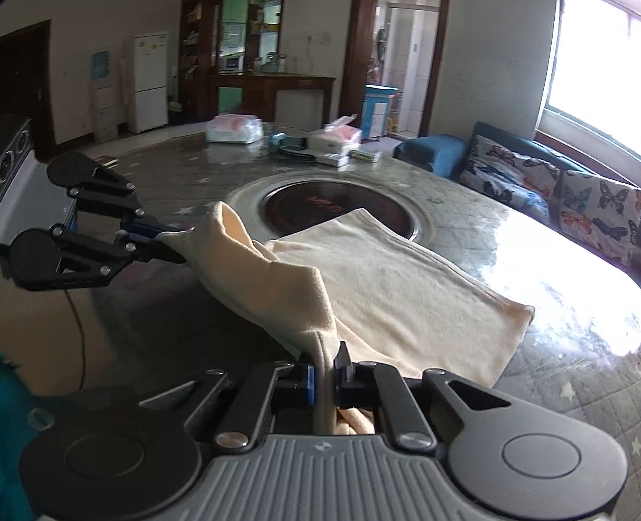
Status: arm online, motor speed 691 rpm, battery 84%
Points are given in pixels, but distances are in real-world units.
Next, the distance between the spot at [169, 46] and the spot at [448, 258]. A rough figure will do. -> about 4847 mm
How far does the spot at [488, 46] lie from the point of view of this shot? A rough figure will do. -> about 1540 mm
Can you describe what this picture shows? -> Black grippers hold a cream-coloured cloth over a shiny grey table with a dark round panel set into it, in a room with a blue sofa and a white fridge.
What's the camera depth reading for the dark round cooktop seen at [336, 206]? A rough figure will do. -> about 492 mm
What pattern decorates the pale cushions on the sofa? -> Butterflies
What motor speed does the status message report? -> The reported motor speed is 691 rpm.
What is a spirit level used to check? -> A spirit level is used to check whether a surface is perfectly horizontal or vertical.
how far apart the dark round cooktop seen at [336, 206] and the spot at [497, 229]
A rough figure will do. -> about 294 mm
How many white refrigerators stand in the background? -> One
